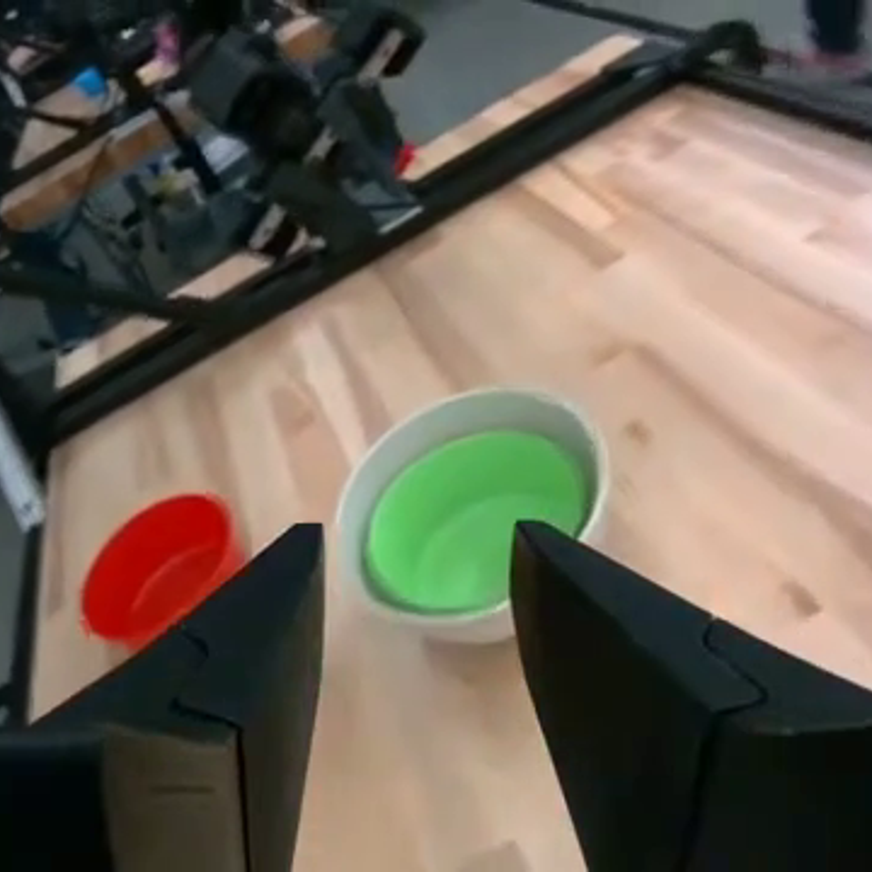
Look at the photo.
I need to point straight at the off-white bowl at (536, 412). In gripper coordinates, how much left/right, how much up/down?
right 0.084 m, down 0.083 m
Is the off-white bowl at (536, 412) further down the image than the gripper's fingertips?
nope
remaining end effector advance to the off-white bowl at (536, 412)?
0.307 m
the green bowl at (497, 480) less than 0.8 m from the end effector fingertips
yep
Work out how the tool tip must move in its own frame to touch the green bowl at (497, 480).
right 0.068 m, down 0.128 m, forward 0.319 m
